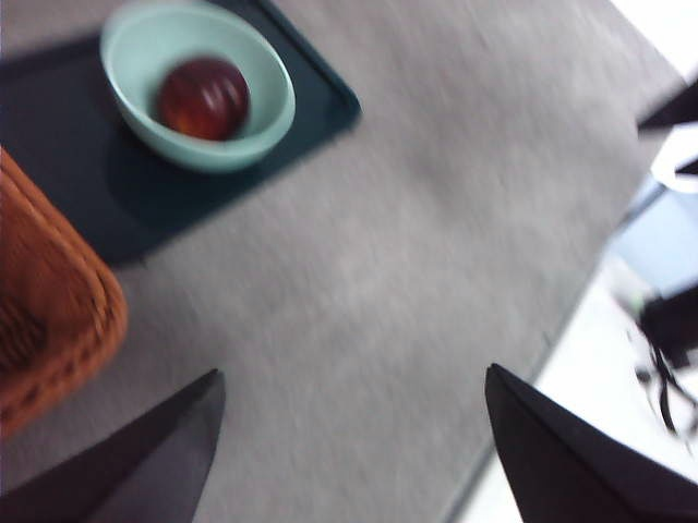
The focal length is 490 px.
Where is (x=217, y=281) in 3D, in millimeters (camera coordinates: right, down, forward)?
(-95, 13, 338)

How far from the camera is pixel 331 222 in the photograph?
39.7cm

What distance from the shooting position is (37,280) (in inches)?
10.33

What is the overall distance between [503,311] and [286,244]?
7.79 inches

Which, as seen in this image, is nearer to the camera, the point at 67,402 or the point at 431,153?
the point at 67,402

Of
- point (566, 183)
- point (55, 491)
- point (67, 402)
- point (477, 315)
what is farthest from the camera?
point (566, 183)

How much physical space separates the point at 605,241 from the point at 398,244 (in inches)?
10.20

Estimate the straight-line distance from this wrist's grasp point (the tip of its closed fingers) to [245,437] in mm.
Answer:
208

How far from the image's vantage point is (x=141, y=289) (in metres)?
0.316

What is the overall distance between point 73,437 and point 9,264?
100 mm

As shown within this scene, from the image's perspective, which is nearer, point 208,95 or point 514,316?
point 208,95

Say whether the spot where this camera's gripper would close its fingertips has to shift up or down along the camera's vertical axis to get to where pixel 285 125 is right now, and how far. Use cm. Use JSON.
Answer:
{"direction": "up", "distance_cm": 12.6}

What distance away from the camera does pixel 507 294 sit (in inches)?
17.39

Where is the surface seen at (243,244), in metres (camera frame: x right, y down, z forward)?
(-0.082, -0.013, 0.358)

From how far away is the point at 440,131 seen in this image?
49.9 cm

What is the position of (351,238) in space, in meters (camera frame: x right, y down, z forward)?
(-0.004, -0.019, 0.399)

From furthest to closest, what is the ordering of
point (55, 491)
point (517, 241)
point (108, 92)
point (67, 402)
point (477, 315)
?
point (517, 241), point (477, 315), point (108, 92), point (67, 402), point (55, 491)

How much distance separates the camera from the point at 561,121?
59.5 cm

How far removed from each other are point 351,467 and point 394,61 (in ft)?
1.299

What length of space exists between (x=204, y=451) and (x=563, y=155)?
1.825ft

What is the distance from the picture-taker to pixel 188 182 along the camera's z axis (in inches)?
14.11

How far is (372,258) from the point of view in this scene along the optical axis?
39.8 cm

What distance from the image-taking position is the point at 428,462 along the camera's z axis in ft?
1.130

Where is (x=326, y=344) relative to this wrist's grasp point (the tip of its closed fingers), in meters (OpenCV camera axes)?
(-0.023, 0.029, 0.227)

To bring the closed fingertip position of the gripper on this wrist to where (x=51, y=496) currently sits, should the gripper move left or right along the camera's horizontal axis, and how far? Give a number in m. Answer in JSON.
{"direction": "left", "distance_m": 0.045}

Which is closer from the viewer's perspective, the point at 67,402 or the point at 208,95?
the point at 67,402

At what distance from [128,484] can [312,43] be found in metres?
0.467
